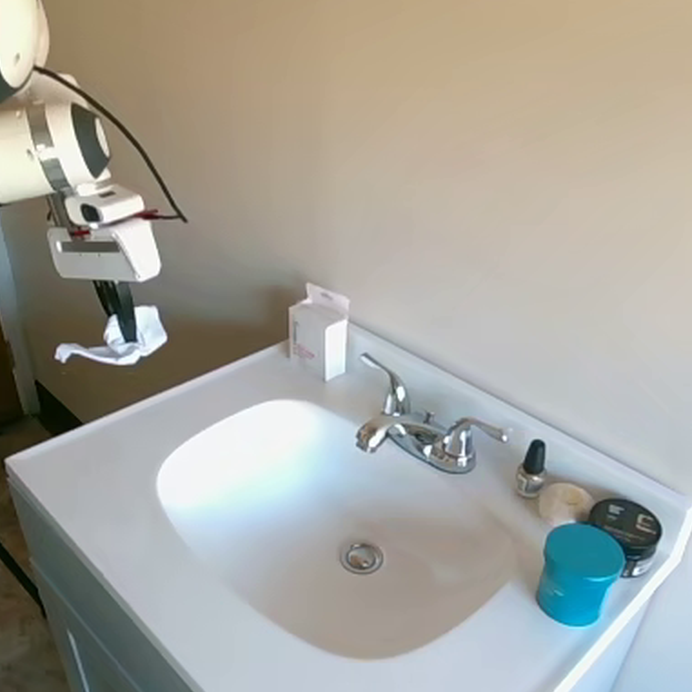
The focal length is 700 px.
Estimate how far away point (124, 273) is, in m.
0.914
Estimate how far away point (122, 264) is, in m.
0.908
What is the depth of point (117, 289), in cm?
96.2
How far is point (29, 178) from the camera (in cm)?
78.8
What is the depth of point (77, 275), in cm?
98.8
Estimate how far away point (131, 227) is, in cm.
88.8
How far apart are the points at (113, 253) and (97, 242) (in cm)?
3.6
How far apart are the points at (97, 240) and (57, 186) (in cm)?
12.2
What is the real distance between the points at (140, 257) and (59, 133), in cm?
17.3
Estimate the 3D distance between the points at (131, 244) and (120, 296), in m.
0.109
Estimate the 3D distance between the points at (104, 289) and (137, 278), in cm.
9.6
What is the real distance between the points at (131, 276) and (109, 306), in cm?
9.6
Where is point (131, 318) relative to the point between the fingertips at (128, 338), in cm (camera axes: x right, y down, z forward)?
1.0, -2.7, -1.6
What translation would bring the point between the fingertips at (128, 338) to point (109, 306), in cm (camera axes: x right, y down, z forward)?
-1.7, -4.3, -3.0
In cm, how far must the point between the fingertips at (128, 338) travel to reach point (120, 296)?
6.9
